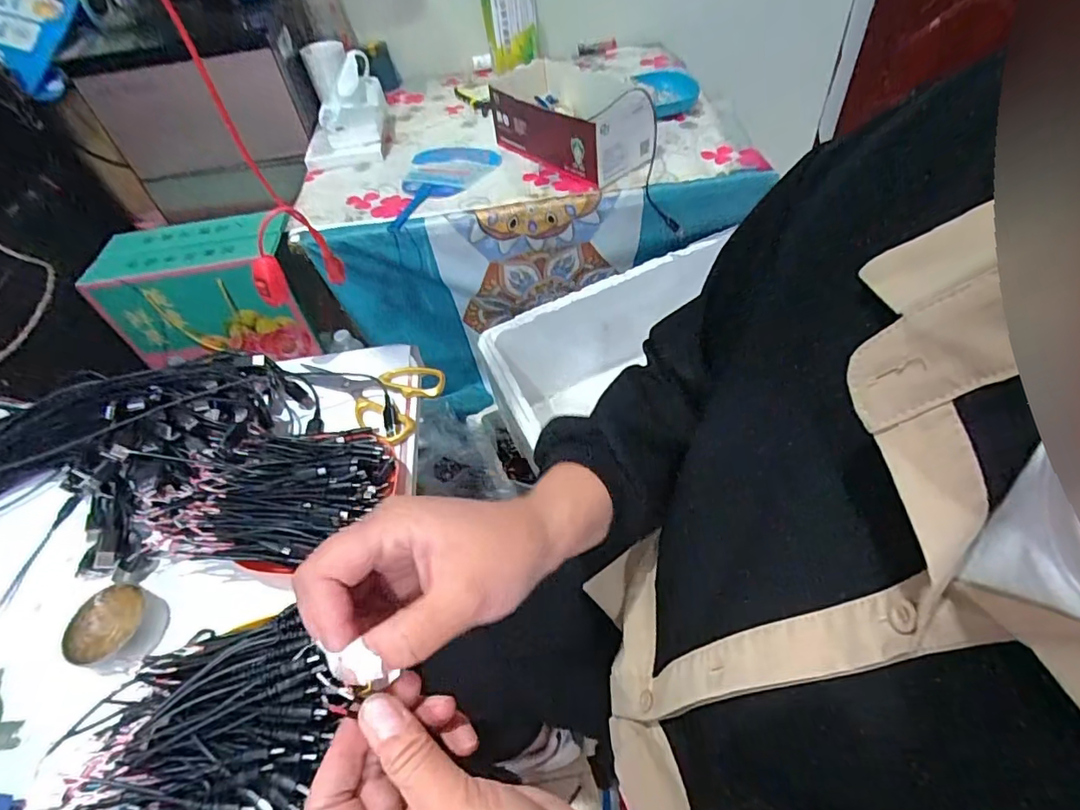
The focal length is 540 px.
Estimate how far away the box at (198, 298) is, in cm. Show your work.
Edge pixels: (77, 282), (320, 352)
Real span ≈ 47.3 cm
Apparent span = √((320 - 77)² + (352 - 282)²) = 253 px
Depth = focal length · real span / apparent span = 540 · 47.3 / 253 = 101.0 cm
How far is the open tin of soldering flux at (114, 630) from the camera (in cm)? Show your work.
Edge pixels: (66, 626), (167, 626)
Real span ≈ 8.1 cm
Apparent span = 167 - 66 = 101 px
Depth = focal length · real span / apparent span = 540 · 8.1 / 101 = 43.3 cm
